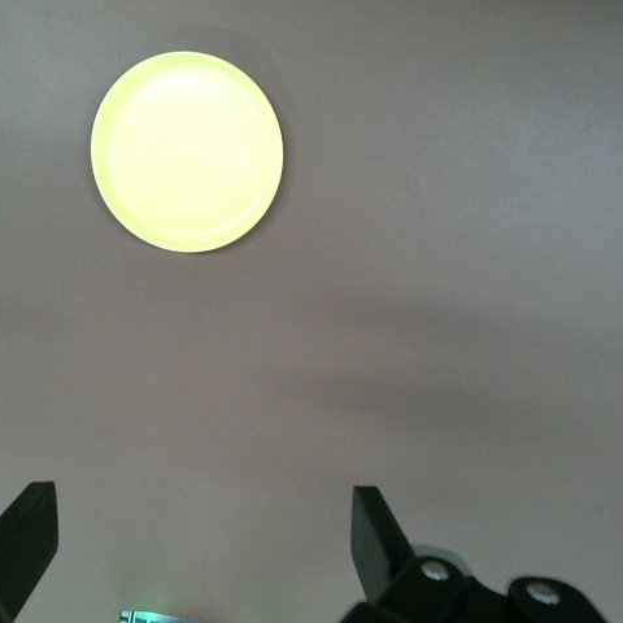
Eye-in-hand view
(1) Can you tell me how I should move the hand, sideways, vertically and forward or back, to get to the yellow plate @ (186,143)? Reply in plain English.
Solution: Expressed in the hand's own frame, the displacement to the yellow plate is 4.2 cm to the left, 18.7 cm up and 35.1 cm forward.
